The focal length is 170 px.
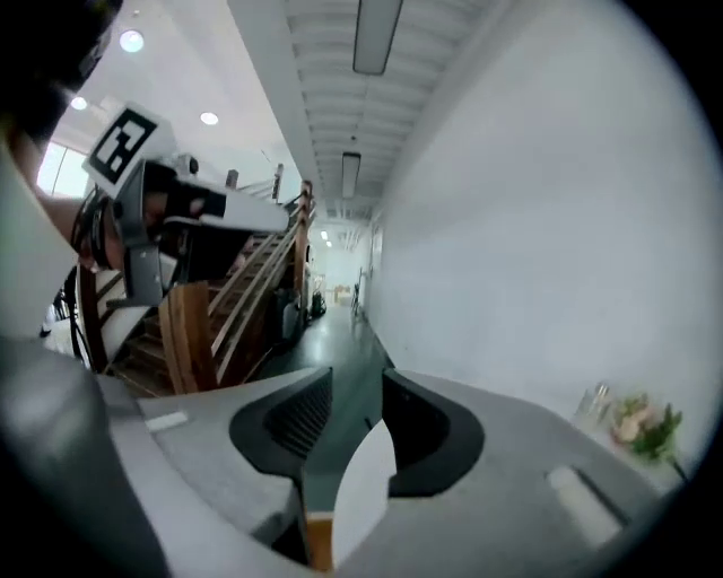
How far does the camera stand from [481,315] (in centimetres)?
63.7

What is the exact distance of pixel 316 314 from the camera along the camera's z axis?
3.709 meters

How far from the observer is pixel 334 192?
3.170m

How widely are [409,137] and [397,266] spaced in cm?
150.7

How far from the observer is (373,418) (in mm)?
1109

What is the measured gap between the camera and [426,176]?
118.9 cm

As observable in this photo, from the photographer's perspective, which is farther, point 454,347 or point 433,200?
point 433,200

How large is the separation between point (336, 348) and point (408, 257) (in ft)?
5.059

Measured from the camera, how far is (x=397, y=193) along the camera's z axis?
2.003 meters

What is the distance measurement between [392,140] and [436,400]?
2.392 meters

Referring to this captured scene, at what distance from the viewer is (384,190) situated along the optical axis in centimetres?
273.2

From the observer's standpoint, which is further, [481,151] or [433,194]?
[433,194]

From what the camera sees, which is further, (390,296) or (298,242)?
(298,242)

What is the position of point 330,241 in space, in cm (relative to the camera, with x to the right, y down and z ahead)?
(-62.3, -112.8, 426.7)

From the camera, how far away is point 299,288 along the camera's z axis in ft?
8.423

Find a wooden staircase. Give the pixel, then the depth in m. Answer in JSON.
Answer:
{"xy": [214, 305], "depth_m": 0.735}

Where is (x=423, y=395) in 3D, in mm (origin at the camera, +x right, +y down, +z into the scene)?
(32, 51, 67)

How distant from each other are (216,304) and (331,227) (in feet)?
12.543
